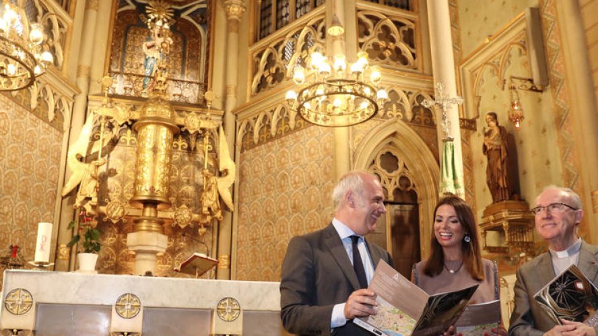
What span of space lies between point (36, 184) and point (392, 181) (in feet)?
18.6

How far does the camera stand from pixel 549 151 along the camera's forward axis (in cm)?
738

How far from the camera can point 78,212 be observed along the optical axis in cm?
955

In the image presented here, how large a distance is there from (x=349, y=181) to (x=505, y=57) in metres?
6.54

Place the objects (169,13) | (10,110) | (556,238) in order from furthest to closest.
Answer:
1. (169,13)
2. (10,110)
3. (556,238)

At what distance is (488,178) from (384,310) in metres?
6.05

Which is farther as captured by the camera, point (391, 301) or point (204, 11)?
point (204, 11)

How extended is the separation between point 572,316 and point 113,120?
29.2ft

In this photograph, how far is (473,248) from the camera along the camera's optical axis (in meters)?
2.96

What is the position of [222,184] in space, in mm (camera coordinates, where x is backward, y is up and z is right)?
(-10123, -283, -1340)

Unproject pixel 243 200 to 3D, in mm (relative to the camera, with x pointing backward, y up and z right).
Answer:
(-10369, -591, -997)

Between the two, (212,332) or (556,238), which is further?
(212,332)

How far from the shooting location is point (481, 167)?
873 centimetres

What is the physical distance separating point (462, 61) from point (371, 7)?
6.41ft

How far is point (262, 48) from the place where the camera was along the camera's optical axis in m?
11.2

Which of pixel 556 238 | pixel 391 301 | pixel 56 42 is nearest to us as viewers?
pixel 391 301

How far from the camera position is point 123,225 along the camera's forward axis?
9988 millimetres

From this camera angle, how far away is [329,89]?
740 cm

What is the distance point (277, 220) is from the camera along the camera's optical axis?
31.9 feet

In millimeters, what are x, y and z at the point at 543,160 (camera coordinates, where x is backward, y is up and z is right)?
(-7461, 95, 3117)

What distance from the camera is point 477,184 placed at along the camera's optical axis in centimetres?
883

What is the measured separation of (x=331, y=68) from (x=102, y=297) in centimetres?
562

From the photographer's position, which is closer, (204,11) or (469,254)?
(469,254)
